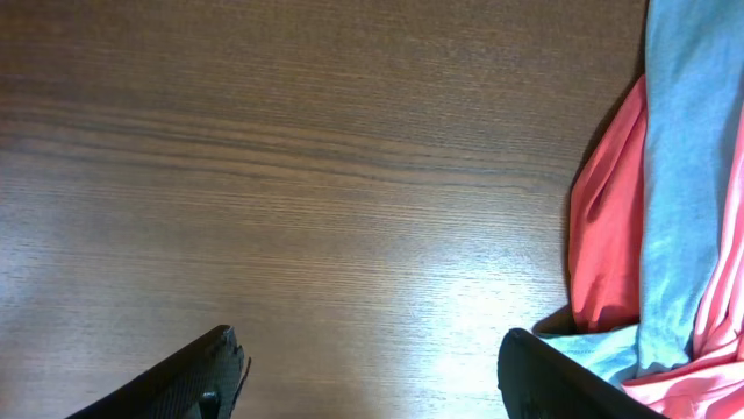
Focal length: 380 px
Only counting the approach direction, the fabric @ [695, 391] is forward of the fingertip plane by 13.1 centimetres.
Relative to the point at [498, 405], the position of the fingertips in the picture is higher.
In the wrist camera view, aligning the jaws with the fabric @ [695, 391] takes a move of 24.8 centimetres to the right and 17.3 centimetres down.
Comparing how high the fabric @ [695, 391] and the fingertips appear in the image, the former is lower.
